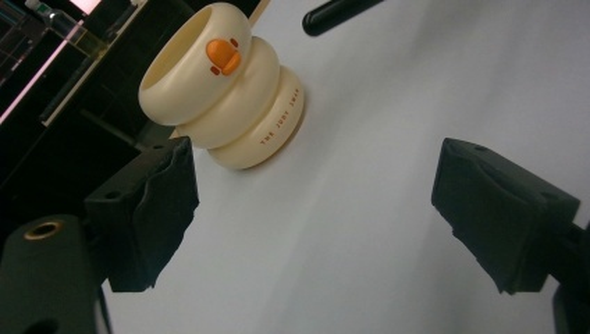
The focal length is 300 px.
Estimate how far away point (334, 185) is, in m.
0.193
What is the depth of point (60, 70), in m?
1.235
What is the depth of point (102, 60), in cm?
106.1
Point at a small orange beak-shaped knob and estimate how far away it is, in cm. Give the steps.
Location: (224, 56)
Opposite edges: (223, 41), (223, 74)
Size in pixels = 74 - 41 = 33 px
Actual size: about 2.0 cm
Distance = focal length * actual size / size in pixels = 300 * 2.0 / 33 = 18.2 cm
